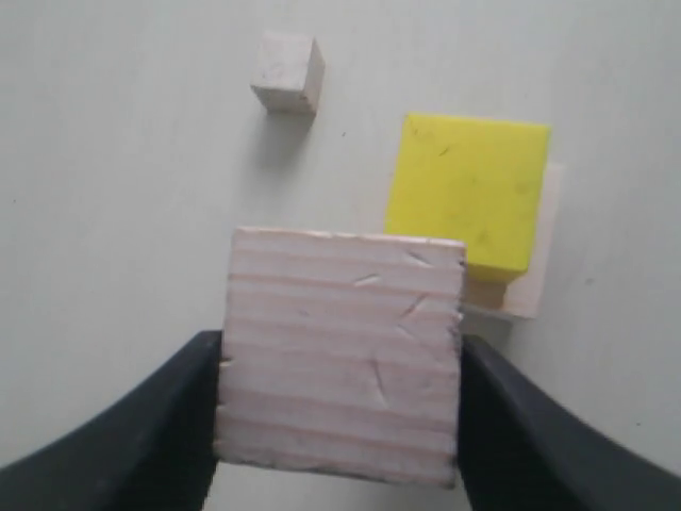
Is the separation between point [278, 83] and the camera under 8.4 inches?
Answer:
nope
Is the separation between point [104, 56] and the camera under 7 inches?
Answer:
nope
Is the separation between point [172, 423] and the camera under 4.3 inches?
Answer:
yep
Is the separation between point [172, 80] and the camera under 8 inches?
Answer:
nope
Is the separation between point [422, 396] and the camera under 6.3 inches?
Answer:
yep
